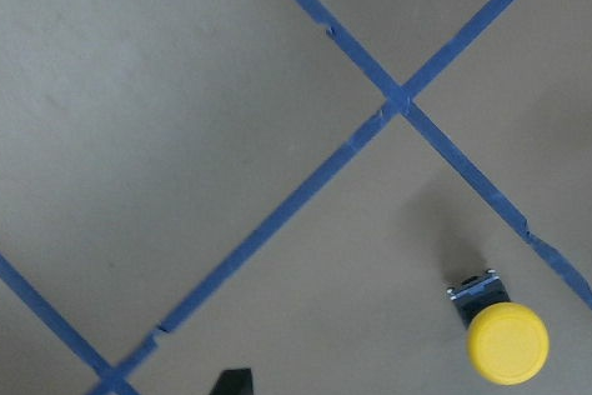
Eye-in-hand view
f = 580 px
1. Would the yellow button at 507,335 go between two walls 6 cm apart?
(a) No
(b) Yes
b
